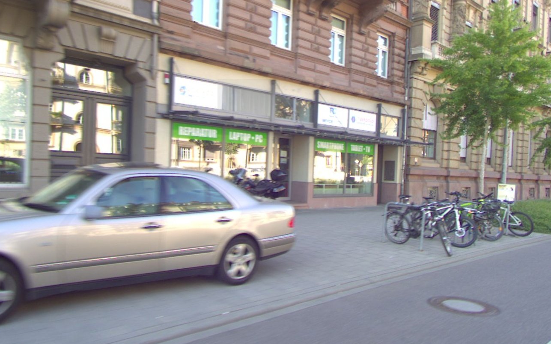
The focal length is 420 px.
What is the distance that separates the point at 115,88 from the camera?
12.1 meters

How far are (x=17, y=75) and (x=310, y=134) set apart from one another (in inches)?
361

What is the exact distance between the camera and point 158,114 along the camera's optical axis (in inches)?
433

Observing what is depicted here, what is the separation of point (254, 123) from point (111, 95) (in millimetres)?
4281

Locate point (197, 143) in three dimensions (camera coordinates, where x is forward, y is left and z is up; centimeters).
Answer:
(2030, 379, 133)

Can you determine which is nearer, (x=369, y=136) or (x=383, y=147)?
(x=369, y=136)

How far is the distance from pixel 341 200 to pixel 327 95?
3807mm

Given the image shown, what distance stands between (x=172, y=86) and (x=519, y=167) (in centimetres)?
2531

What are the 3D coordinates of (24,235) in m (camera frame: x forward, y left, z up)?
(3.81, 2.34, -0.57)

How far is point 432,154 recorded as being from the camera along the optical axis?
71.1ft

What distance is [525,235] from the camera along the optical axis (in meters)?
11.2

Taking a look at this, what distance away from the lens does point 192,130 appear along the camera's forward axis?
11.8m

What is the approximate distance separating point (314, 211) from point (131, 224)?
31.4 feet

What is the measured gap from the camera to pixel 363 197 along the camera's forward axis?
17107 mm

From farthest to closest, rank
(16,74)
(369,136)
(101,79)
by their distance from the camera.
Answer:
(369,136)
(101,79)
(16,74)

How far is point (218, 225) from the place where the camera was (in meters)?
5.18

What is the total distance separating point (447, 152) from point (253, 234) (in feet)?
60.2

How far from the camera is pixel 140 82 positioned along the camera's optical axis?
11.0 meters

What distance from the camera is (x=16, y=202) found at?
431 centimetres

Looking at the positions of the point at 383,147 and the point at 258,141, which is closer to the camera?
the point at 258,141

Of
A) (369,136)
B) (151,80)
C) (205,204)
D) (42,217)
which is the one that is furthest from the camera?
(369,136)

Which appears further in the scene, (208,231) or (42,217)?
(208,231)

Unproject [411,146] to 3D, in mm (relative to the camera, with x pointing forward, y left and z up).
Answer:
(19282, -5989, 1099)
